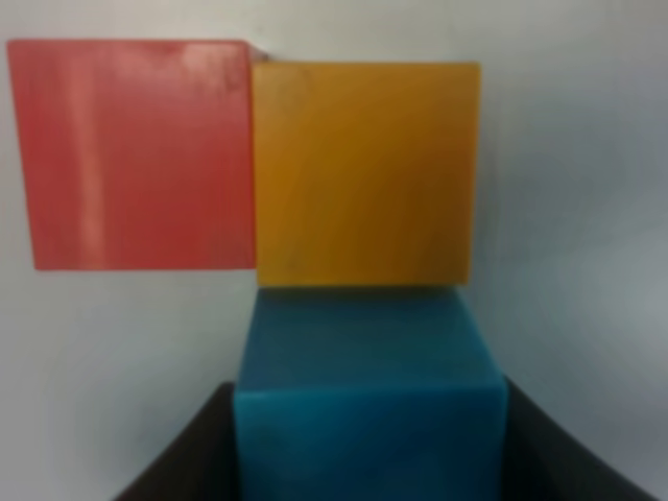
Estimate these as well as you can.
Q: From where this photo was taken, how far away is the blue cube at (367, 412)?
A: 9.6 cm
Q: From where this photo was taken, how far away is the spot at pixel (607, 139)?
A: 15.4 cm
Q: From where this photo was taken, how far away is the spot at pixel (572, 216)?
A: 15.8 cm
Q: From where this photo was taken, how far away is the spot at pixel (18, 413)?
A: 16.0 cm
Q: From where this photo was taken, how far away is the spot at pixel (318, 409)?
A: 9.6 cm
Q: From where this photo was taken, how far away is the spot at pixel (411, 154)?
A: 12.2 cm
